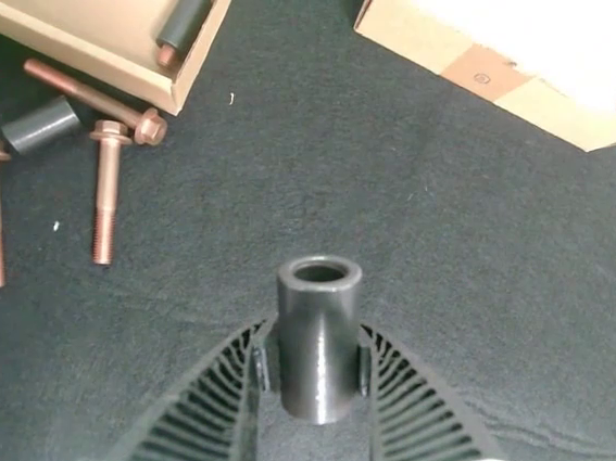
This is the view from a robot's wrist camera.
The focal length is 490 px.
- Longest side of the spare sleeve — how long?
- ~3.4 cm.
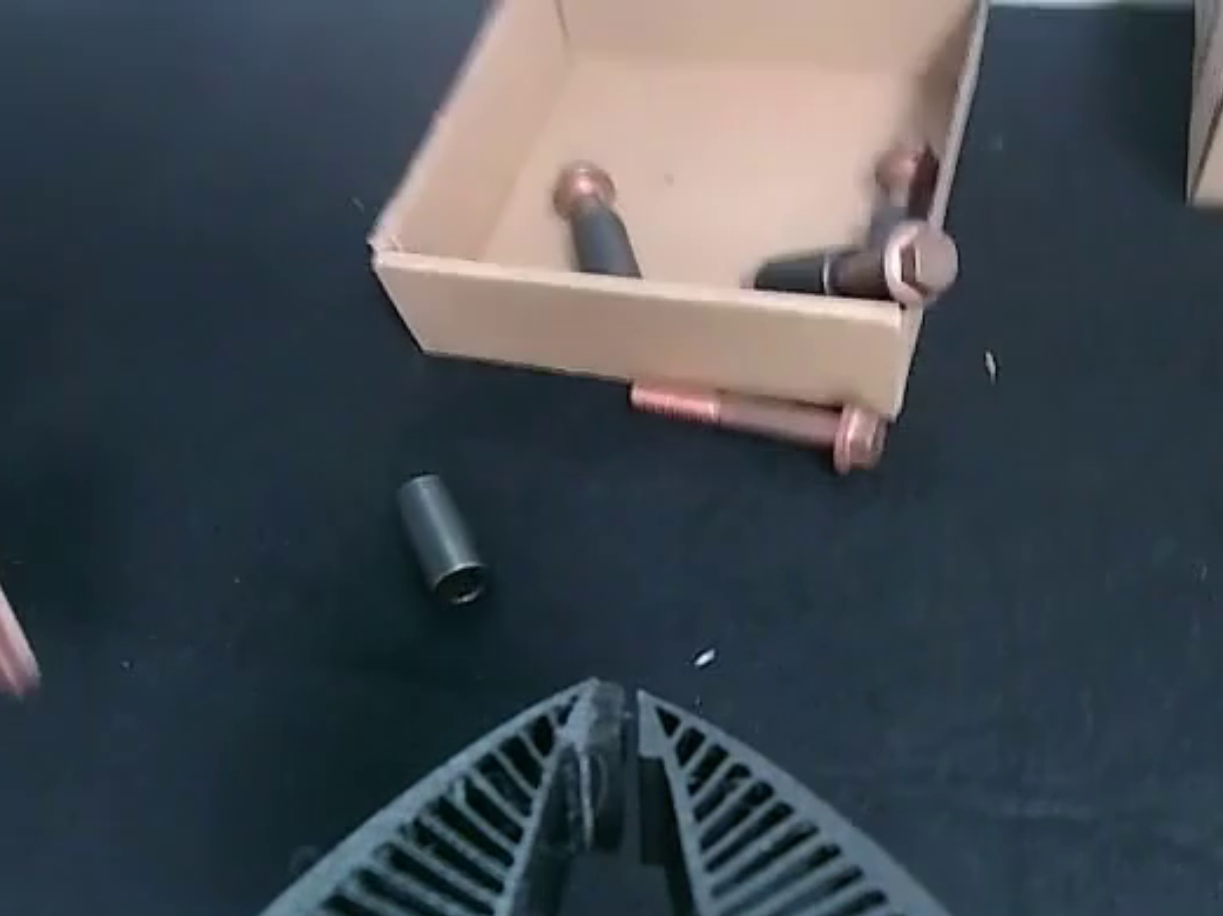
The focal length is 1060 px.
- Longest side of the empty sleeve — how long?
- ~3.6 cm.
